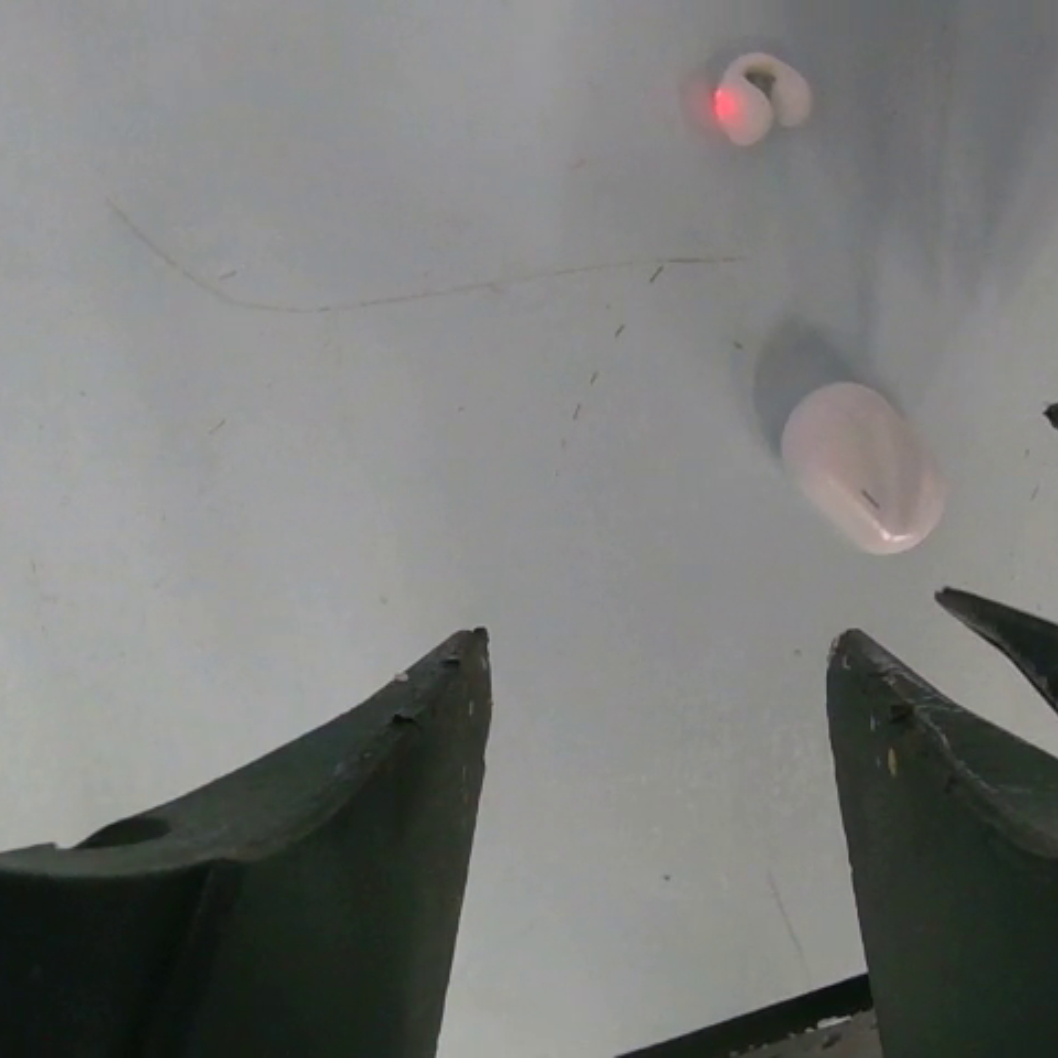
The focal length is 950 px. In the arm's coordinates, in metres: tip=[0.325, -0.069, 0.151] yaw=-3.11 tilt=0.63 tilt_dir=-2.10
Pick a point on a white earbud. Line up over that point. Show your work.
White earbud: at (765, 98)
Where the gripper would land: (482, 442)
Offset right in the picture ≈ 0.084 m
Offset up in the picture ≈ 0.092 m
Picture right, in the arm's axes = (cos(yaw), sin(yaw)) = (cos(-3.11), sin(-3.11)) = (-1.000, -0.032)
Picture up, in the arm's axes = (-sin(yaw), cos(yaw)) = (0.032, -1.000)
Move = offset right × picture right + offset up × picture up = 0.084 × (-1.000, -0.032) + 0.092 × (0.032, -1.000) = (-0.081, -0.095) m
Target = tip + move = (0.325, -0.069) + (-0.081, -0.095) = (0.244, -0.164) m
Length of the move = √((-0.081)² + (-0.095)²) = 0.125 m
Lined up already (within 0.02 m)? 0.125 ≥ 0.02, so no
